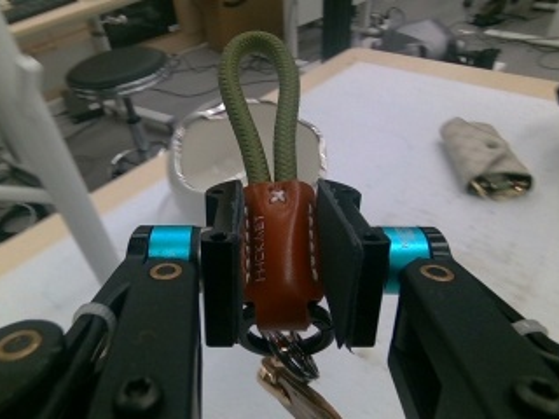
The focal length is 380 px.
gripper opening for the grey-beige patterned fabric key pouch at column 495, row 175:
2.5 in
